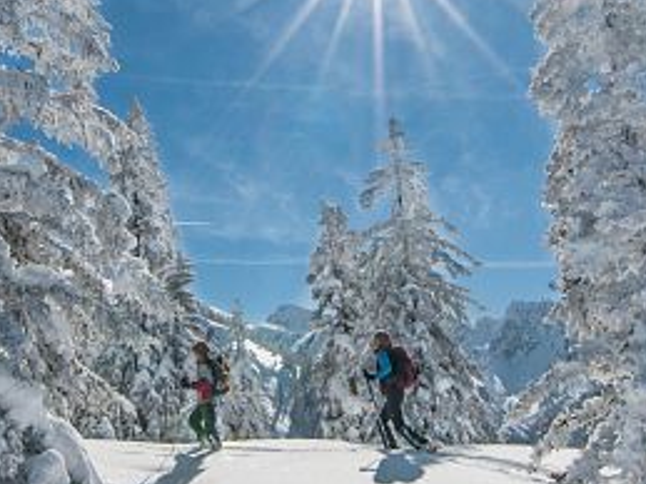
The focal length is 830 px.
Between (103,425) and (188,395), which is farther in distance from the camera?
(188,395)

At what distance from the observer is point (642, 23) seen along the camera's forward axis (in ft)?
37.7

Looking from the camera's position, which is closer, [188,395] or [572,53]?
[572,53]

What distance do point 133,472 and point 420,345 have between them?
59.3 ft

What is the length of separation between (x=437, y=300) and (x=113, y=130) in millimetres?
21244

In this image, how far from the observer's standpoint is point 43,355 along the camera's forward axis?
37.5 feet

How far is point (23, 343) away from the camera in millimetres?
10109

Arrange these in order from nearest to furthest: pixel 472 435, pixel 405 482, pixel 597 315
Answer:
pixel 597 315 < pixel 405 482 < pixel 472 435

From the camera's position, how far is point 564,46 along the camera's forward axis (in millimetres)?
11892

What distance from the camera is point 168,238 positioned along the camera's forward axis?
36.5 meters

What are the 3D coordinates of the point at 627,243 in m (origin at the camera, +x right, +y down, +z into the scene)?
(3.78, 0.00, 10.47)

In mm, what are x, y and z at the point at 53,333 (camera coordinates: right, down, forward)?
(-3468, 1151, 10837)

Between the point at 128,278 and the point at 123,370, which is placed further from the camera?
the point at 123,370

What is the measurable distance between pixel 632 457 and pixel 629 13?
600 centimetres

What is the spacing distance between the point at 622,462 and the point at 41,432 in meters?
6.81

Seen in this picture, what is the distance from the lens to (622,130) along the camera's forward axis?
11.2 meters

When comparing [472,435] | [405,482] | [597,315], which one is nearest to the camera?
[597,315]

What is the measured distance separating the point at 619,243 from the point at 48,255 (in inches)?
303

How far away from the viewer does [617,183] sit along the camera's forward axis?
10.8 m

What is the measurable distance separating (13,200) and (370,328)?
2215 cm

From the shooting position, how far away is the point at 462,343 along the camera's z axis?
110 feet

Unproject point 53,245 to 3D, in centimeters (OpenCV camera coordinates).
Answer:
(-378, 4, 1168)

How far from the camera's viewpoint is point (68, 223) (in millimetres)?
11011
